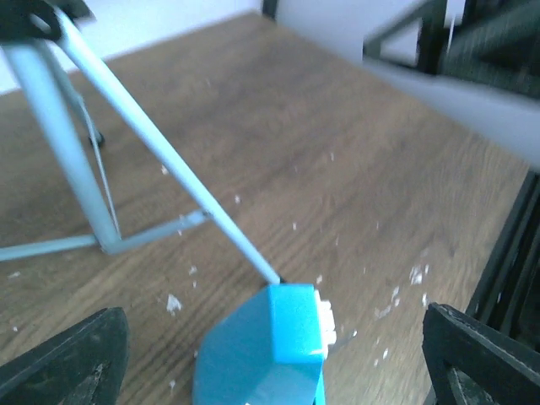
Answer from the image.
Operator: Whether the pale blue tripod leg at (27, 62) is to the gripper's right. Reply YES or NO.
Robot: NO
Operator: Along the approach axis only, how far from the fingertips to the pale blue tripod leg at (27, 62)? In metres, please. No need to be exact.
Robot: Roughly 0.13 metres.
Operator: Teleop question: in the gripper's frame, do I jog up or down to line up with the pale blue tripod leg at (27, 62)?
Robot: Up.
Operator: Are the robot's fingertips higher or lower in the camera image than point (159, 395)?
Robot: Higher.
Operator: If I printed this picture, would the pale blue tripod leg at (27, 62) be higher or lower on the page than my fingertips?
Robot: Higher.
